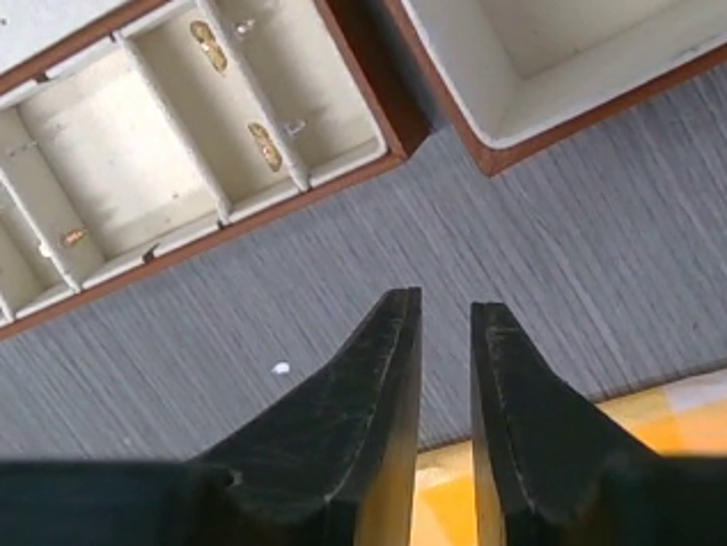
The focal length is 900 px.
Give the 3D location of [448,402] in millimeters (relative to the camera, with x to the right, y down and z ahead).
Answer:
(25, 37, 263)

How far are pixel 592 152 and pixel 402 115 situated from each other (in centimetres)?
4.9

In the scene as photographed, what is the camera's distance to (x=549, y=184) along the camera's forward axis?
0.228m

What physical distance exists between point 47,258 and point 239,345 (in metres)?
0.062

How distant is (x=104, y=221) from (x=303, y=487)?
20.6cm

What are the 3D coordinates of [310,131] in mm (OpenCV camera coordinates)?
(-13, -37, 237)

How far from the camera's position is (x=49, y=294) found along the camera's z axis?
26.6cm

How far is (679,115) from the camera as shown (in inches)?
8.34

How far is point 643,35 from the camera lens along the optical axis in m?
0.185

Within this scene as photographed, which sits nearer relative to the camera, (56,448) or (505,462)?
(505,462)

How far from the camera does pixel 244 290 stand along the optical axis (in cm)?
26.7

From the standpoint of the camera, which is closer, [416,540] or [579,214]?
[579,214]

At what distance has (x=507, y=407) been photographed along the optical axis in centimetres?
9.5

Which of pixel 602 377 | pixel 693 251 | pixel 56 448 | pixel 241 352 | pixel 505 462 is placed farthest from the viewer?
pixel 56 448

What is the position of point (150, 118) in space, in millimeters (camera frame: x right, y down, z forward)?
(-57, -42, 248)

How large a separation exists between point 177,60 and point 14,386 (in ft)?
0.440

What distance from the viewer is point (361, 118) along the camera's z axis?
231mm

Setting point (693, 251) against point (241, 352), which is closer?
point (693, 251)

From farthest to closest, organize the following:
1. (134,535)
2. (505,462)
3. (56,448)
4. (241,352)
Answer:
(56,448)
(241,352)
(505,462)
(134,535)

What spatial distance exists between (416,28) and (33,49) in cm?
11.5

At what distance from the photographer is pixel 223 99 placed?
234mm

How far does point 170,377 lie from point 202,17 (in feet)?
0.385

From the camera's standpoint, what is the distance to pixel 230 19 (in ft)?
0.718
